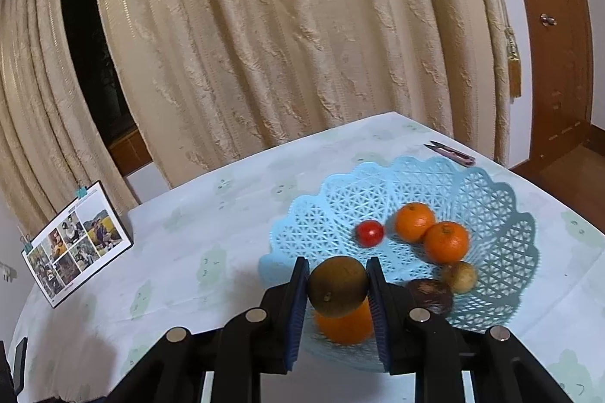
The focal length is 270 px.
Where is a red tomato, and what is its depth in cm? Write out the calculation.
Pixel: (369, 232)
Endpoints: (355, 236), (384, 231)
Span in the image = √((384 - 355)² + (236 - 231)²) = 29 px
Actual span ≈ 2.8 cm
Distance from the camera = focal length × actual span / span in the image = 270 × 2.8 / 29 = 26.1 cm
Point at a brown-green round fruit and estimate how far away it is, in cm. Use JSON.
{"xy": [337, 286], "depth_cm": 10.5}
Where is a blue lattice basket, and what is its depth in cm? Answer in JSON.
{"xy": [503, 219], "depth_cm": 19.1}
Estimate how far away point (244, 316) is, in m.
0.078
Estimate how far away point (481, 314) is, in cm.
14.6
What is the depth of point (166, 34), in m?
0.465
